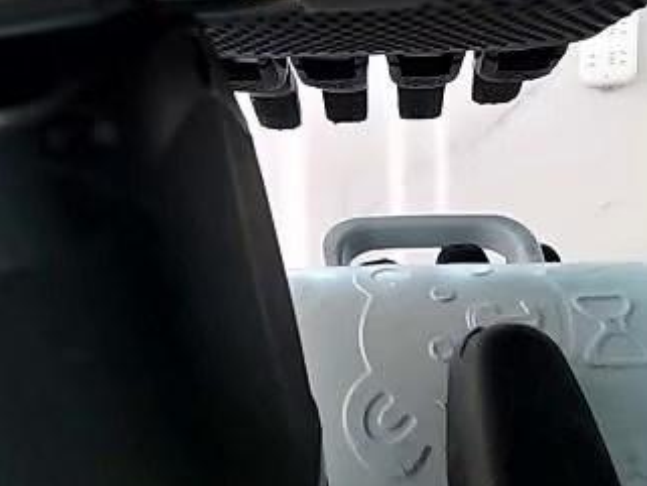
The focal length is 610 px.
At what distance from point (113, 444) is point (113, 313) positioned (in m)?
0.01

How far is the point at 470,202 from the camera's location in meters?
0.91

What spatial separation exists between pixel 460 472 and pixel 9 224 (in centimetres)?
7.0

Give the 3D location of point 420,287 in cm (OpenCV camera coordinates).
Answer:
(1.9, 0.9, 11.8)

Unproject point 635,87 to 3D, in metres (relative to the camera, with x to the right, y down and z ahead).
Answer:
(0.428, -0.212, 0.798)

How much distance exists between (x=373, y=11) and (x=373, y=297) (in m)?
0.06

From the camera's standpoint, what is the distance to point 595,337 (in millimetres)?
109

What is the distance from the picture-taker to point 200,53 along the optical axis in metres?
0.06

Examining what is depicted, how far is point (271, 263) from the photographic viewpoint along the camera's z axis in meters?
0.07

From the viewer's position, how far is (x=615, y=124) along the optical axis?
80.8 centimetres

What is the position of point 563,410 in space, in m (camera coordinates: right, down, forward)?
(0.035, 0.024, 0.086)

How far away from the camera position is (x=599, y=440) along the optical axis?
0.278 feet

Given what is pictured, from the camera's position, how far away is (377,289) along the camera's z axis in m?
0.12

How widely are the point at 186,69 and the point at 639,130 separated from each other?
2.846ft

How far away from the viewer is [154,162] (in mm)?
55

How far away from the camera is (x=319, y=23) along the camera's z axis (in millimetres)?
81

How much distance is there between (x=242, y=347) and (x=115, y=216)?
0.02 metres

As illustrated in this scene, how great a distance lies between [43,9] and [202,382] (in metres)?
0.04
